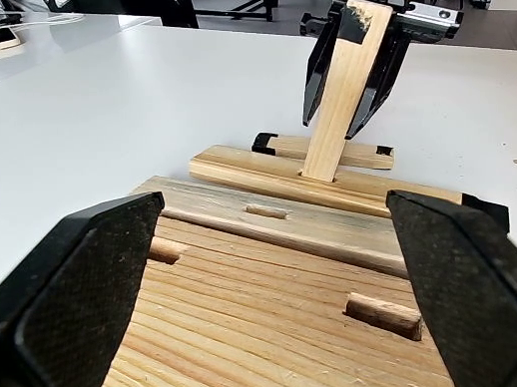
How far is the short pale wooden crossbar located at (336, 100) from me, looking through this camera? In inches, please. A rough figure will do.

~8 inches

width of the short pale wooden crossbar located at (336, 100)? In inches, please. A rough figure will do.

~1 inch

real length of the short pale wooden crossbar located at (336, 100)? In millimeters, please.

~118 millimeters

